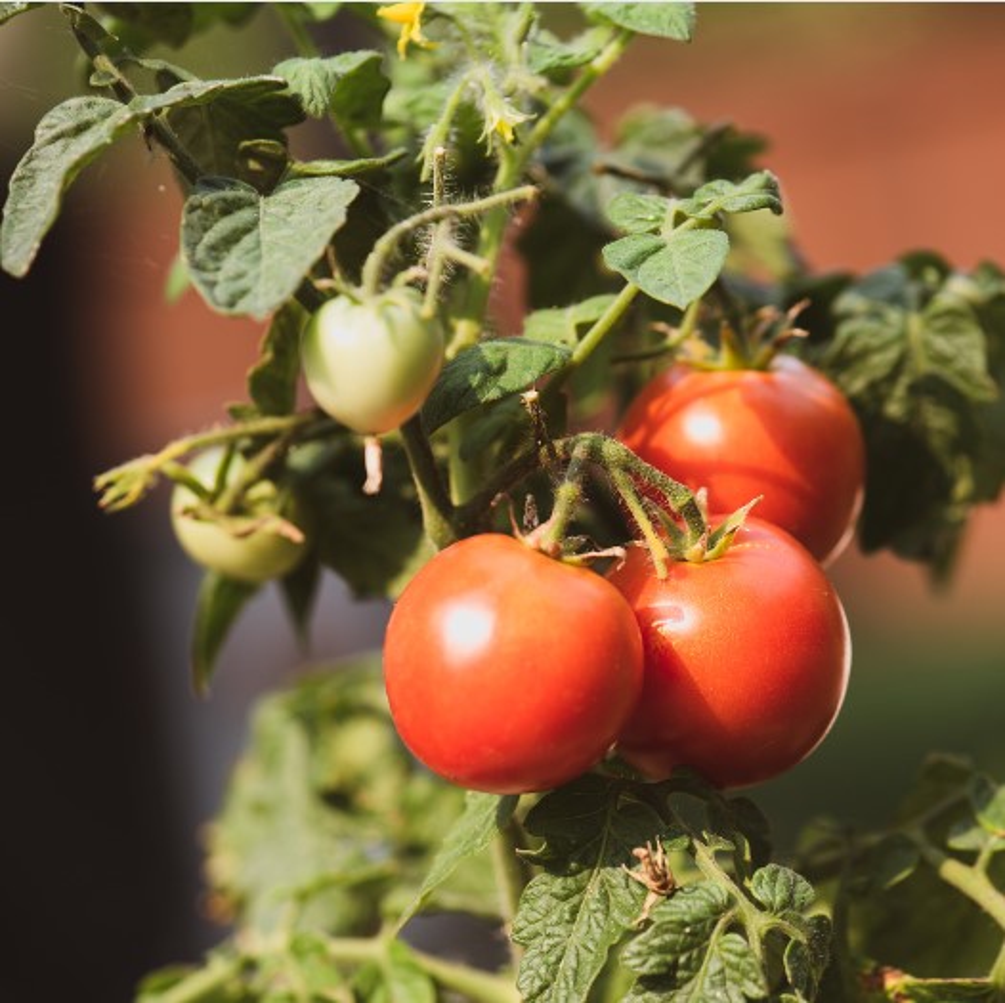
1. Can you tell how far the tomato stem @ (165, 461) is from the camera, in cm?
approx. 53.5 cm
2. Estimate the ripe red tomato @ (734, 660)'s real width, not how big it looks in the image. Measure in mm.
approx. 60 mm
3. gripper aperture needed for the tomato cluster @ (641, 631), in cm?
approx. 12.0 cm
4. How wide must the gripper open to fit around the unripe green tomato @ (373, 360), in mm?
approx. 31 mm
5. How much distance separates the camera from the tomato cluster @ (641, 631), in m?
approx. 0.506 m
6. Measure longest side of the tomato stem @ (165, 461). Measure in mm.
approx. 56 mm
